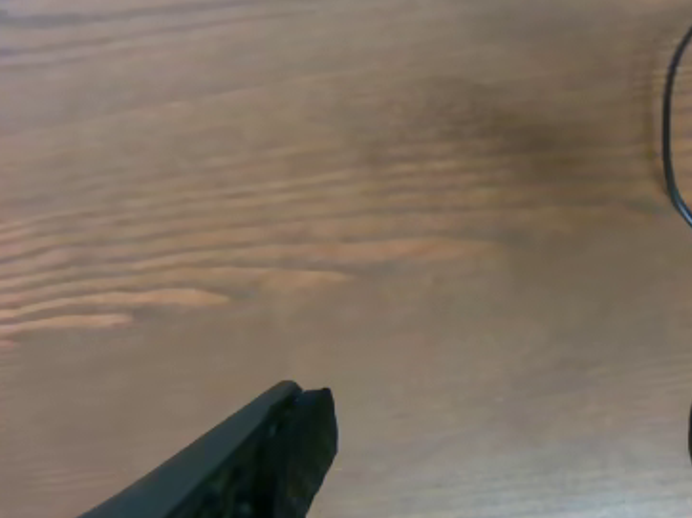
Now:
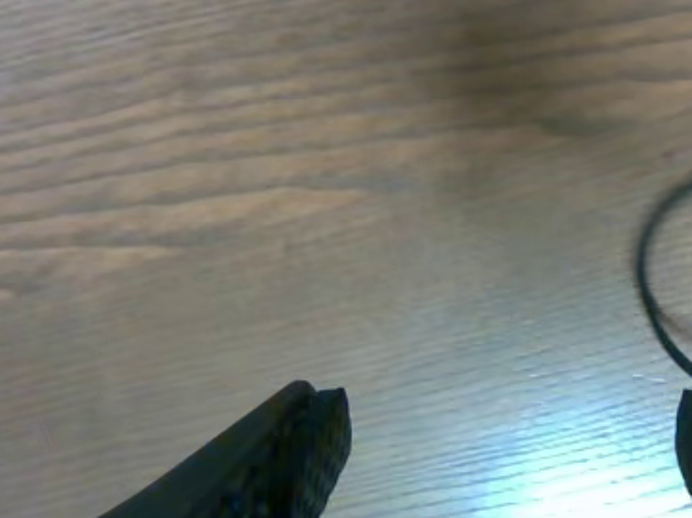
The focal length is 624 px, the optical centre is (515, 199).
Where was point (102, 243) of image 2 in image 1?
[299, 267]
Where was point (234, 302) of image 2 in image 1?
[392, 317]
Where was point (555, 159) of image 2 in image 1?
[636, 229]
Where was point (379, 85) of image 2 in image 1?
[510, 169]
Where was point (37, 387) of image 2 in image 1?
[238, 370]
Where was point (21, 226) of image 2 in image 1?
[242, 251]
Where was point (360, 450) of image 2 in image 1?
[478, 437]
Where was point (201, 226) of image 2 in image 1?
[373, 260]
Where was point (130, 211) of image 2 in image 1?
[322, 245]
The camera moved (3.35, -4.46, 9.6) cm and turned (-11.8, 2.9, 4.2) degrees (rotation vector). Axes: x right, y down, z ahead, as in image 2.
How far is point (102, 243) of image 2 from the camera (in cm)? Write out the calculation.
In image 1: (299, 267)
Lens distortion: small
With the camera's turn undone = (299, 267) rotated by (11.8, -2.9, -4.2) degrees = (265, 155)
Shift in x = 265 - 102 = 163 px
Pixels from centre = 265 - 515 = -250 px
Depth = (focal length · move right - pixels from centre · move ahead) / shift = (624 · 3.35 - (-250) · 9.6) / 163 = (2090.4 - (-2400)) / 163 = 4490.4 / 163 = 27.5 cm
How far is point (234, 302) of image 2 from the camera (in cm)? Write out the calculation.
In image 1: (392, 317)
Lens distortion: small
With the camera's turn undone = (392, 317) rotated by (11.8, -2.9, -4.2) degrees = (366, 198)
Shift in x = 366 - 234 = 132 px
Pixels from centre = 366 - 515 = -149 px
Depth = (focal length · move right - pixels from centre · move ahead) / shift = (624 · 3.35 - (-149) · 9.6) / 132 = (2090.4 - (-1430.4)) / 132 = 3520.8 / 132 = 26.7 cm
